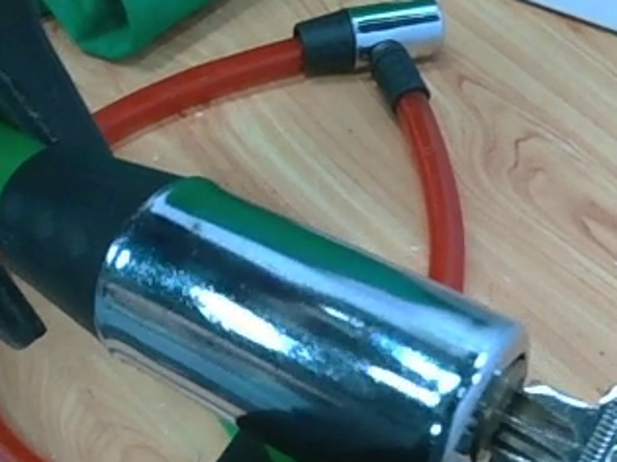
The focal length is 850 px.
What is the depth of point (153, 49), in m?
0.355
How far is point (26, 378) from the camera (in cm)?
26.9
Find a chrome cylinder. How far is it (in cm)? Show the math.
Pixel: (357, 365)
Opposite edges: (112, 246), (478, 429)
Size in the image = √((478 - 112)² + (429 - 246)²) = 409 px
Real size ≈ 4.0 cm
Distance = focal length × real size / size in the image = 850 × 4.0 / 409 = 8.3 cm
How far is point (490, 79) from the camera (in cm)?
36.5
